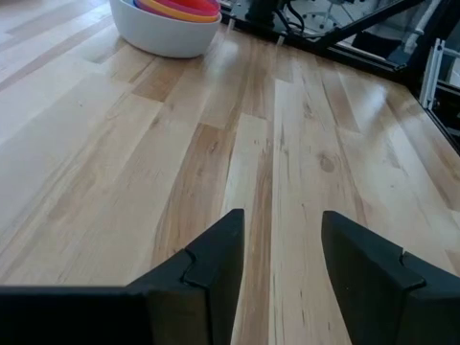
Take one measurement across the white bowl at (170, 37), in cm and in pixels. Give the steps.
True size ≈ 13.1 cm
Edge pixels: (115, 22), (211, 39)
Apparent size = √((211 − 115)² + (39 − 22)²) = 97 px
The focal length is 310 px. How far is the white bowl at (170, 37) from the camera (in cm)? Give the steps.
Distance = focal length × true size ÷ apparent size = 310 × 13.1 ÷ 97 = 41.9 cm
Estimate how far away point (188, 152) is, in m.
0.301
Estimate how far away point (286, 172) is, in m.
0.325
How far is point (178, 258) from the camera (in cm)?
7.1
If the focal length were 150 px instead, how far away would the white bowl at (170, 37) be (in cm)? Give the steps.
Distance = focal length × true size ÷ apparent size = 150 × 13.1 ÷ 97 = 20.3 cm
